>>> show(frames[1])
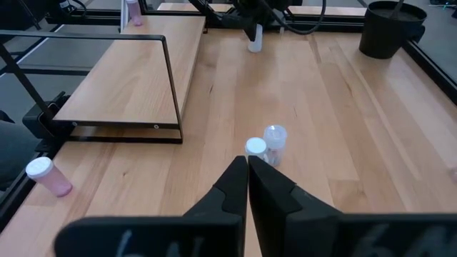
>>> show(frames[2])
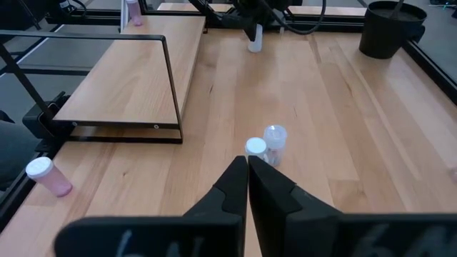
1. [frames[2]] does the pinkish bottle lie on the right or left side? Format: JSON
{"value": "left"}
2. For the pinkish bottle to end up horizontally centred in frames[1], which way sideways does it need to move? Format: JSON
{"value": "right"}
